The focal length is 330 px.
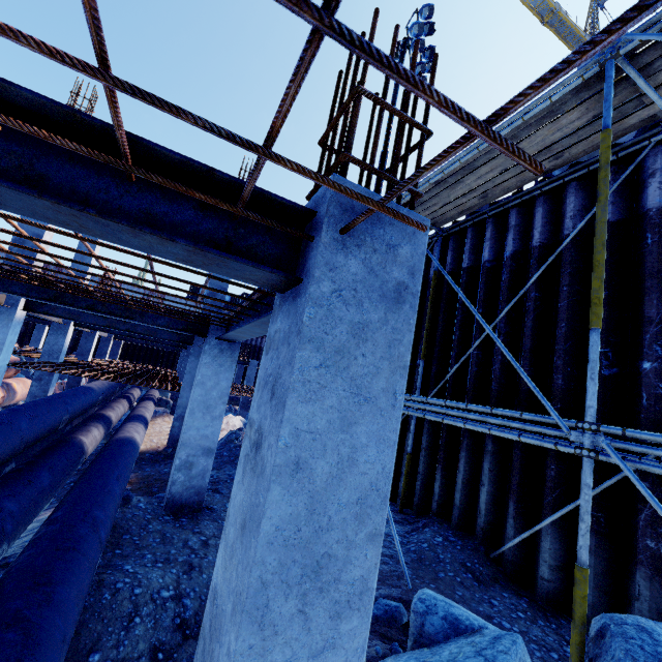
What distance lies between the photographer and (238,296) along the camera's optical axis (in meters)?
3.19

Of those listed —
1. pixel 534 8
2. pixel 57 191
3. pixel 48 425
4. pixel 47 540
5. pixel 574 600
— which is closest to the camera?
pixel 57 191

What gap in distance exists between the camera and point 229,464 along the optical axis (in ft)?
29.7

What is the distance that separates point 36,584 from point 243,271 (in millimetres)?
2915

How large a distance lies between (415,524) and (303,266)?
5.97m

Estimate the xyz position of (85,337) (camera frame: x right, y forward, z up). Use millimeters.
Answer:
(-12988, 17500, -355)

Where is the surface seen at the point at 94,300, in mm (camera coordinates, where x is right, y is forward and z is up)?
(-3950, 5531, 510)

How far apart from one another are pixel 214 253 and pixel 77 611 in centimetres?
312

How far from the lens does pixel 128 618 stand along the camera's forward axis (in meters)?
3.20

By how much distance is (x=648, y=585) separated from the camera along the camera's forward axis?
3426 millimetres

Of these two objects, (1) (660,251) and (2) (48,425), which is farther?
(2) (48,425)

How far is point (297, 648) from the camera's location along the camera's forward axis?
4.41ft

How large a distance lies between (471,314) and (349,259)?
5692 millimetres

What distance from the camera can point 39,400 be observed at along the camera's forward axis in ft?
18.7

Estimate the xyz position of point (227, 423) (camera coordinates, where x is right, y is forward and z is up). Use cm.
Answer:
(-518, 1648, -461)

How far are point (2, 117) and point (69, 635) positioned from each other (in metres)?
3.27

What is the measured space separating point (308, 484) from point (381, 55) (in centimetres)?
144

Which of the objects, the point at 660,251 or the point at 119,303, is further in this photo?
the point at 119,303

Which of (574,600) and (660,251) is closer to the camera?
(574,600)

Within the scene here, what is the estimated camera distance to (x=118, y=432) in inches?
292

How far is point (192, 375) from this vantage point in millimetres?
10430

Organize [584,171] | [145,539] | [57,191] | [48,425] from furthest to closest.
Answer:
[48,425]
[584,171]
[145,539]
[57,191]

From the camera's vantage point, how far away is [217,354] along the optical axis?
238 inches
